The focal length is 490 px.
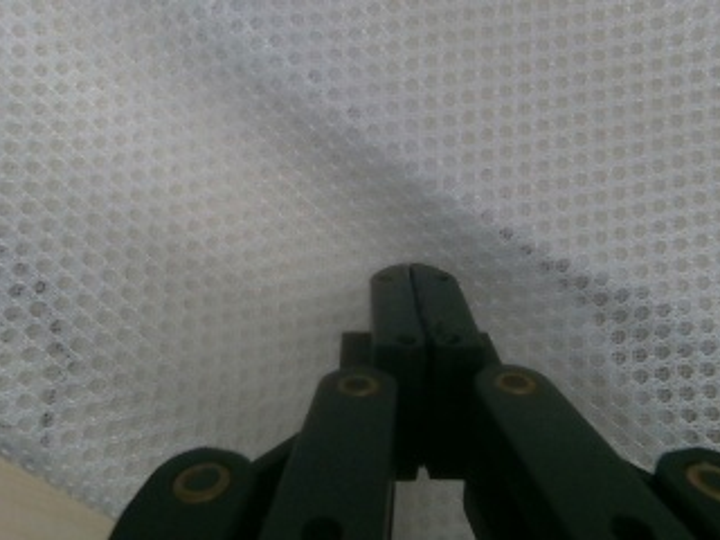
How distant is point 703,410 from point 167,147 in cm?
14.5

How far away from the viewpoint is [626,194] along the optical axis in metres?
0.132

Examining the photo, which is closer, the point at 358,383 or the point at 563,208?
the point at 358,383

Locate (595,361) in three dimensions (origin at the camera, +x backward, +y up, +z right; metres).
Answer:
(-0.112, -0.021, 0.054)

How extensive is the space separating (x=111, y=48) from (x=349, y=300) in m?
0.092

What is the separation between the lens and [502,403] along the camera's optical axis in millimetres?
66

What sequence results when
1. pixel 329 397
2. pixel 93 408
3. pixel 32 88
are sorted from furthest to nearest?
pixel 32 88 → pixel 93 408 → pixel 329 397

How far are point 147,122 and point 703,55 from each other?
151mm

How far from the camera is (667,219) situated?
131 millimetres

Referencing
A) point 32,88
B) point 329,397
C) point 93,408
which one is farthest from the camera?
point 32,88

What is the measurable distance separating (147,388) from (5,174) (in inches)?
2.77

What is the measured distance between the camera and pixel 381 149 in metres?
0.117

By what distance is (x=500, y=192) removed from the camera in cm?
13.2

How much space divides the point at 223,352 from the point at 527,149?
0.094 meters

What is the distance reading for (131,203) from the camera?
117 millimetres

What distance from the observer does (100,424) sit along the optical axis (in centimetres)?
10.8

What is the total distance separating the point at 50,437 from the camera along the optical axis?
0.126m

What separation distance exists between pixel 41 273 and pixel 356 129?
0.082 meters

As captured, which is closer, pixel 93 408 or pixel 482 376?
pixel 482 376

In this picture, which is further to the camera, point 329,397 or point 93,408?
point 93,408

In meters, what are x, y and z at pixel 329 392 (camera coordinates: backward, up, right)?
(-0.069, -0.017, -0.004)

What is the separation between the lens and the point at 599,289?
0.425ft

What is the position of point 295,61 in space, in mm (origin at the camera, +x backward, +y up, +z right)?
(-129, 55, -17)
